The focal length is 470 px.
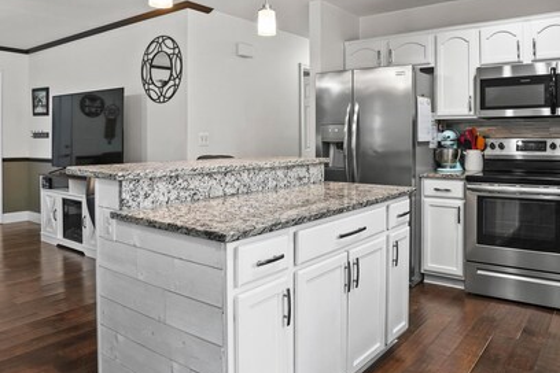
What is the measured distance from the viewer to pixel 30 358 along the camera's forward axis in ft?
8.89

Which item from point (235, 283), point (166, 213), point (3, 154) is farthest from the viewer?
point (3, 154)

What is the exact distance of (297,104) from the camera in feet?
18.0

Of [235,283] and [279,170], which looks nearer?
[235,283]

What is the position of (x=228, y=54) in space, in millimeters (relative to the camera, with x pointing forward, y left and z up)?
(4716, 518, 1362)

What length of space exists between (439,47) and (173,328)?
3.10 meters

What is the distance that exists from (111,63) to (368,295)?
4218 millimetres

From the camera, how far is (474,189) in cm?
337

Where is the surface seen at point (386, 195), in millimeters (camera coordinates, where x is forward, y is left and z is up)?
(2402, -559, -43)

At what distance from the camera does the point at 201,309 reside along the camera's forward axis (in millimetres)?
1638

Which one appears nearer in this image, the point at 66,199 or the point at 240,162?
the point at 240,162

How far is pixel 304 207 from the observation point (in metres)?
2.01

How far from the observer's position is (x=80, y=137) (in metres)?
5.38

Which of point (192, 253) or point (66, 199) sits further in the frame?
point (66, 199)

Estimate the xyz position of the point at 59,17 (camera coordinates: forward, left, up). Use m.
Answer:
(4.95, 2.30, 1.79)

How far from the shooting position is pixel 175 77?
4485 millimetres

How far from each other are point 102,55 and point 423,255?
4.16m

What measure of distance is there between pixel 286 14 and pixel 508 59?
2194 millimetres

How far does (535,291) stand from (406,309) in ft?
3.78

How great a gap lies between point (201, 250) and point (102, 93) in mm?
4044

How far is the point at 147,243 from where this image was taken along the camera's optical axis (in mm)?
1828

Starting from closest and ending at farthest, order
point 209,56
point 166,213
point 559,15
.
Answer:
1. point 166,213
2. point 559,15
3. point 209,56

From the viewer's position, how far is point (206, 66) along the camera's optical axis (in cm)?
451
